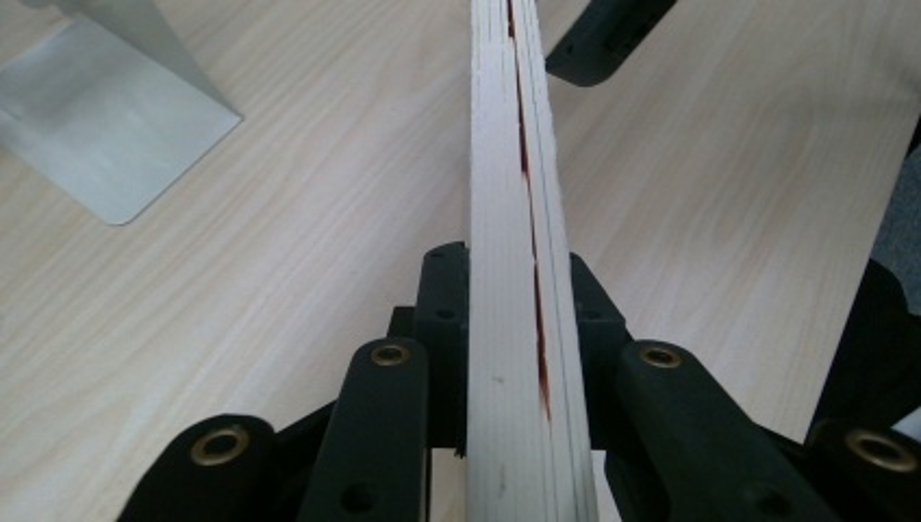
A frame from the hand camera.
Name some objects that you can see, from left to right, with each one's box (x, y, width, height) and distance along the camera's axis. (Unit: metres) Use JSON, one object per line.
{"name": "gray metal bookend", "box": [0, 0, 241, 224], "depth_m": 0.255}
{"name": "black plastic object", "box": [545, 0, 131, 87], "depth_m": 0.144}

